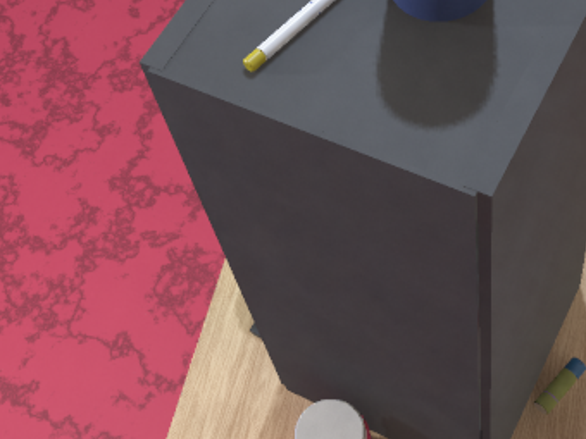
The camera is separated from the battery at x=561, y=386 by 109.4 cm.
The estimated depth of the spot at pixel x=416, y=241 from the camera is 68.4 cm.
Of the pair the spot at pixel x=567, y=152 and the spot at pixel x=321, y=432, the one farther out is the spot at pixel x=321, y=432.
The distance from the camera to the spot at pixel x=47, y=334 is 198.0 cm.
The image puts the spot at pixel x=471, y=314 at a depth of 73.6 cm.
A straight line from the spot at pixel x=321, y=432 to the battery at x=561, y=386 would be 26.2 cm long.
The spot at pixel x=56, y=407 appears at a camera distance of 190.7 cm.
